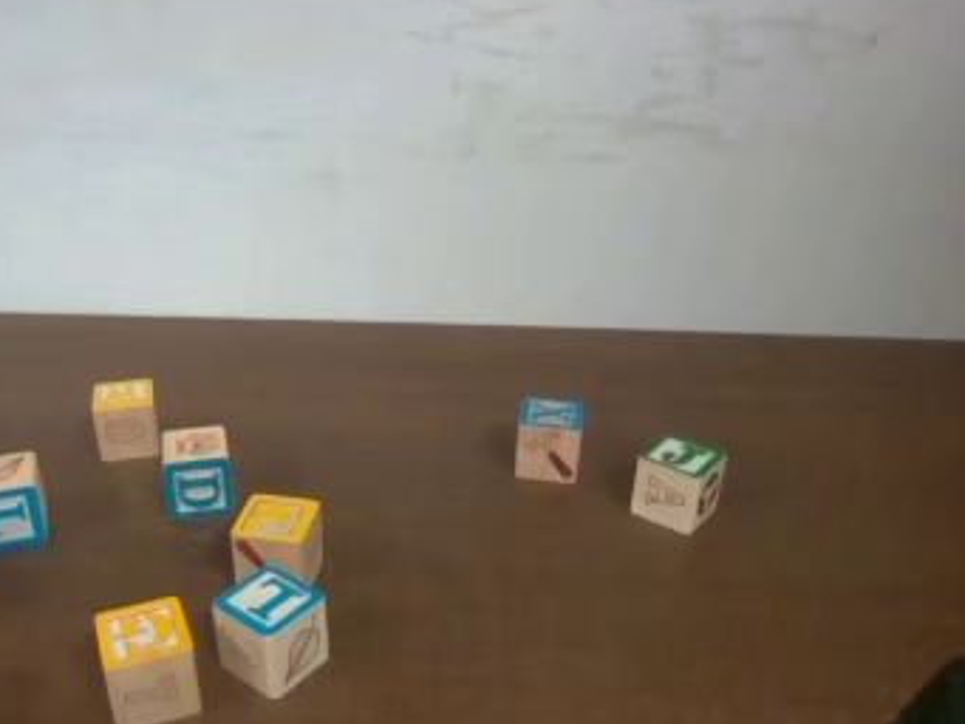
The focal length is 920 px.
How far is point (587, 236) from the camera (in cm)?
59.6
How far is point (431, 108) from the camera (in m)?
0.566
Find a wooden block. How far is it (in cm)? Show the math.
Location: (270, 609)
Edge pixels: (225, 667), (320, 591)
Span in the image = sqrt((320 - 225)^2 + (667 - 591)^2) = 122 px
Real span ≈ 4.6 cm
Distance = focal length * real span / span in the image = 920 * 4.6 / 122 = 34.7 cm
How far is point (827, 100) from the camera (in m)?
0.541
